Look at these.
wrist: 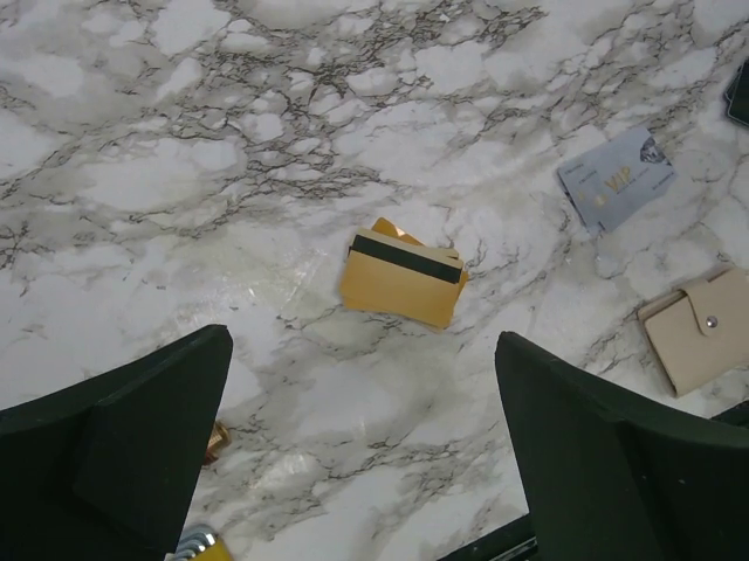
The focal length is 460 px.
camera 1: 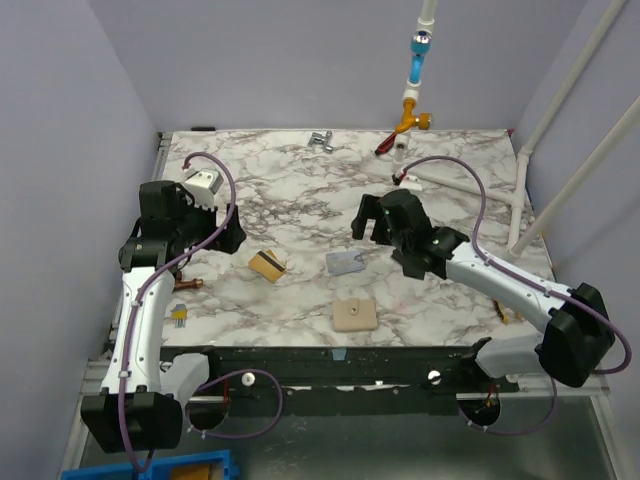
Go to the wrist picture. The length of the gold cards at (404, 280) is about 95 millimetres.
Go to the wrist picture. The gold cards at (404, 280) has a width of 61 millimetres.
